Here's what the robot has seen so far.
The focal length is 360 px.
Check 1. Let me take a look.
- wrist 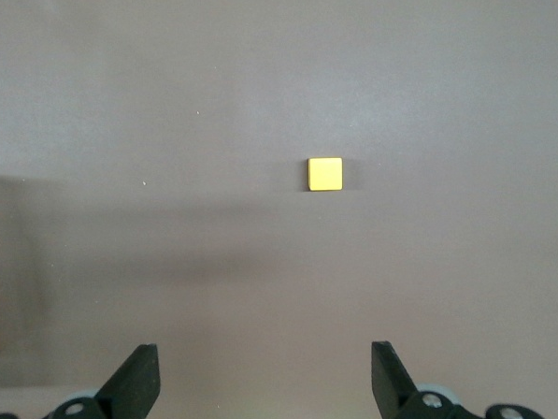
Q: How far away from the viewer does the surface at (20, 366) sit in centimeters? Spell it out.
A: Seventy centimetres.
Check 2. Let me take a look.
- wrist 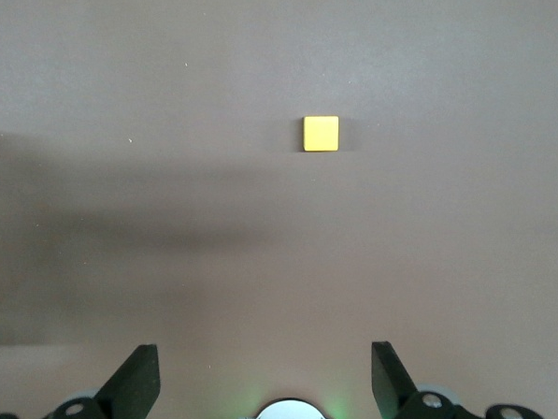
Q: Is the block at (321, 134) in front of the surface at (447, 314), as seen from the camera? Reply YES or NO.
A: YES.
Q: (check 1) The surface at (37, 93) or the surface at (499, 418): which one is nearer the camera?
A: The surface at (499, 418).
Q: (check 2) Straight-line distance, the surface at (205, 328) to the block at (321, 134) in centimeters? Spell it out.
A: Forty-two centimetres.
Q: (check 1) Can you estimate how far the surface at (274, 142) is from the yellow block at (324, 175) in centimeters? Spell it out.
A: Ten centimetres.
